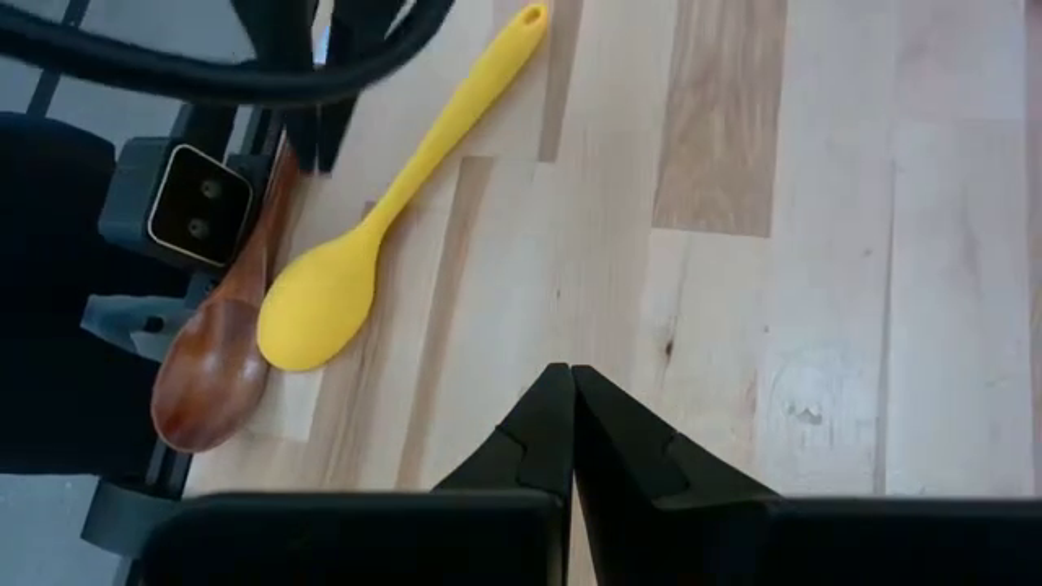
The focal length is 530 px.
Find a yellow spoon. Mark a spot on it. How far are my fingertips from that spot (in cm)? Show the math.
Where the fingertips would meet: at (573, 386), depth ~ 10.9 cm
Yellow spoon: at (316, 306), depth ~ 22.5 cm
Ahead = object depth - fingertip depth = 22.5 - 10.9 = 11.6 cm
Right of the fingertips ~ -9.8 cm
Down from the fingertips ~ -1.4 cm
Total distance = sqrt(ahead**2 + right**2 + down**2) = sqrt(11.6**2 + (-9.8)**2 + (-1.4)**2) = 15.2 cm
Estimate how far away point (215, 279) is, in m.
0.245
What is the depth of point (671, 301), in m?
0.210
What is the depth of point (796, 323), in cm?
19.9
